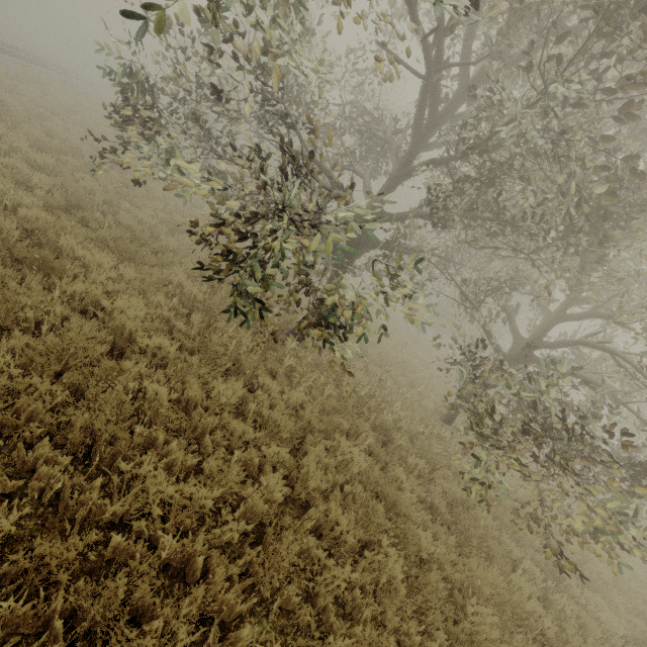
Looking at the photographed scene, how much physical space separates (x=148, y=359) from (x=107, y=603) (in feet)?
11.0

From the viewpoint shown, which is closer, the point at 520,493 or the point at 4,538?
the point at 4,538

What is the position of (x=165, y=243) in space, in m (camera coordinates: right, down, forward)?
(-4.69, -2.38, 9.59)

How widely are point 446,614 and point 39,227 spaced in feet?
31.1

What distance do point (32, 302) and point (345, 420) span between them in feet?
19.0

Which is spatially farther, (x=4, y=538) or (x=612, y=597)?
(x=612, y=597)

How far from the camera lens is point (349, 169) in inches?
398

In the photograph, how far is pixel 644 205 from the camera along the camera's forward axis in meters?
5.71

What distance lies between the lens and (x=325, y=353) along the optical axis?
356 inches

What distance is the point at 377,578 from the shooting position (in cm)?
435

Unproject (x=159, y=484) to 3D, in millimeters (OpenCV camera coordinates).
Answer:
(-1736, 1704, 3418)

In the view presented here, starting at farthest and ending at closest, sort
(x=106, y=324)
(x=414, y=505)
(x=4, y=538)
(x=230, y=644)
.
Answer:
(x=414, y=505), (x=106, y=324), (x=230, y=644), (x=4, y=538)

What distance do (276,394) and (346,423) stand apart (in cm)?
169

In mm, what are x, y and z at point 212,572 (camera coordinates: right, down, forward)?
(-1110, 2499, 3244)

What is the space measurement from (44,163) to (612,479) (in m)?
14.5

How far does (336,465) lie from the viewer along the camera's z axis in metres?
6.18

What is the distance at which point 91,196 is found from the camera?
9.16 meters

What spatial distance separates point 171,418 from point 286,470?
1.89 metres

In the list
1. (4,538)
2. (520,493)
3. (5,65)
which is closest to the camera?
(4,538)

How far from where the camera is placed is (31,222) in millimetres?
6414

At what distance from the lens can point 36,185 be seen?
840 cm

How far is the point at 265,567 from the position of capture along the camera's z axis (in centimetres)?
360

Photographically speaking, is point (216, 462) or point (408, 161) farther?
point (408, 161)
